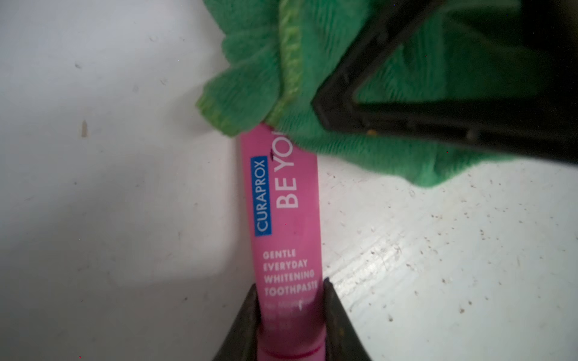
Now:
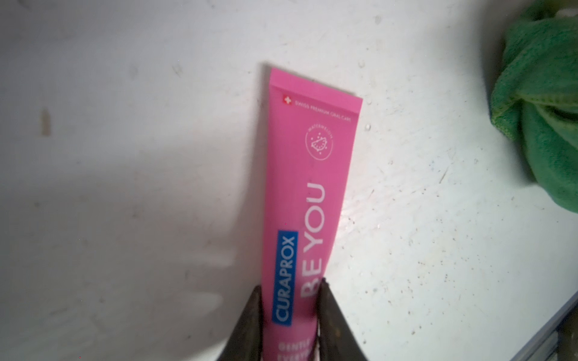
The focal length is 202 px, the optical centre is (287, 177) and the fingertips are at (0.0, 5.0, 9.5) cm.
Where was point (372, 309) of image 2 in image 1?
[387, 275]
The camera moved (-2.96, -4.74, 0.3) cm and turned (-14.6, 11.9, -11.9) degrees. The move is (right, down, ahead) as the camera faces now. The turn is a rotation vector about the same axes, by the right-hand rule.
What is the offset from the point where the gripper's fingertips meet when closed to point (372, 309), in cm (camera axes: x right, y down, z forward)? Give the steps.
In image 1: (387, 275)
Lens distortion: small
With the camera's turn undone = (387, 275) rotated by (14.6, -11.9, 11.9) degrees = (319, 225)
Shift in y = 225 - 309 = -84 px
Pixels from centre = 225 - 177 = 48 px
Depth = (focal length * move down - pixels from centre * move ahead) / shift = (202 * (-4.74) - 48 * 0.3) / (-84) = (-957.48 - 14.4) / (-84) = -971.88 / (-84) = 11.6 cm
Right of the camera ≈ 4.9 cm
Down from the camera ≈ 7.1 cm
From the fingertips = (right, down, depth) - fingertips = (4.9, 7.1, 11.6) - (0.0, 5.0, 9.5) = (4.9, 2.1, 2.1) cm
Between the fingers? no
